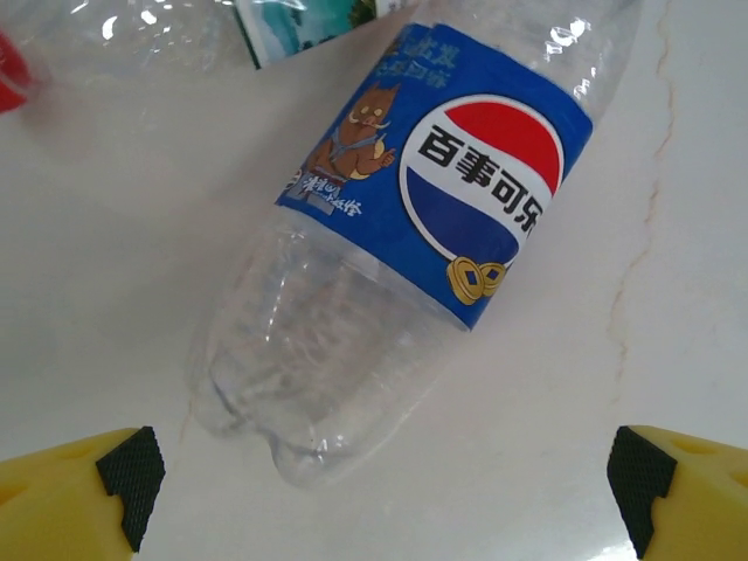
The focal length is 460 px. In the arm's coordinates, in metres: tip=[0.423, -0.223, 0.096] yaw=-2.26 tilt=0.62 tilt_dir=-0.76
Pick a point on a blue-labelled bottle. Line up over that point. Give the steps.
Blue-labelled bottle: pixel (395, 233)
Going straight down, the gripper lands at: (373, 413)
Offset right in the picture ≈ 0.005 m
Offset up in the picture ≈ 0.053 m
Picture right, in the arm's axes = (cos(yaw), sin(yaw)) = (cos(-2.26), sin(-2.26)) = (-0.636, -0.772)
Picture up, in the arm's axes = (-sin(yaw), cos(yaw)) = (0.772, -0.636)
Move = offset right × picture right + offset up × picture up = 0.005 × (-0.636, -0.772) + 0.053 × (0.772, -0.636) = (0.038, -0.038) m
Goal = tip + move = (0.423, -0.223) + (0.038, -0.038) = (0.461, -0.261) m
Length of the move = √(0.038² + (-0.038)²) = 0.054 m
Lined up before the move (within 0.02 m)? 0.054 ≥ 0.02, so no
